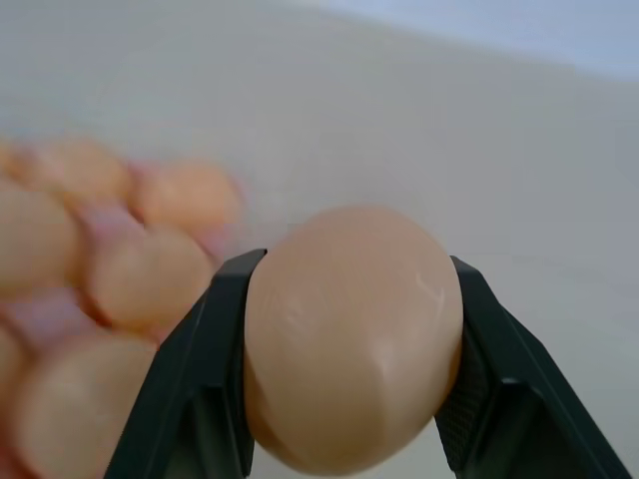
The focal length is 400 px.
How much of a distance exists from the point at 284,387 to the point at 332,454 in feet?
0.04

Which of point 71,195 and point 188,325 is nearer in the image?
point 188,325

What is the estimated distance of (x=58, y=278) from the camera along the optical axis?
0.14m

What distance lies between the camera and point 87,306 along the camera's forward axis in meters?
0.14

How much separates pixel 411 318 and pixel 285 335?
0.02 m

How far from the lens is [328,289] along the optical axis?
0.06m

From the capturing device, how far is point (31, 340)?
13.1cm

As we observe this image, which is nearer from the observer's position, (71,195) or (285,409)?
(285,409)

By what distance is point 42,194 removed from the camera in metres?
0.15

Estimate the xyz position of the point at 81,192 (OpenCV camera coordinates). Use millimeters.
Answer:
(-98, -20, 164)

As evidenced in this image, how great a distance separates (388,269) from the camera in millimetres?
65

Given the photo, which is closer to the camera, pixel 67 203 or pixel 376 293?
pixel 376 293

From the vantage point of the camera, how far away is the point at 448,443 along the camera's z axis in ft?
0.23

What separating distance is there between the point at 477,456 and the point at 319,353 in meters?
0.03

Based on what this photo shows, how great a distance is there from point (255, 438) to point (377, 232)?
0.04m

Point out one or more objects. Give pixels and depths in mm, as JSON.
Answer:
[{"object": "egg", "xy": [352, 339], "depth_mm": 58}]

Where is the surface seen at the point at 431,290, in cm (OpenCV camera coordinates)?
(1.9, 0.9, 6.5)

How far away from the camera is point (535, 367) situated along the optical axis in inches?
2.32
